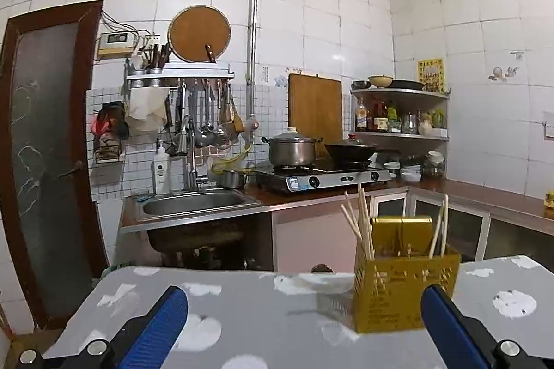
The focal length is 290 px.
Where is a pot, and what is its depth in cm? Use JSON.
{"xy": [231, 180], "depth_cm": 151.2}
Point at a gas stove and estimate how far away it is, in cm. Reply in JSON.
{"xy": [290, 180], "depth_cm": 127.7}
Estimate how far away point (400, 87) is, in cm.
181.3
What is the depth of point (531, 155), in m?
1.383
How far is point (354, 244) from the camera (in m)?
1.583
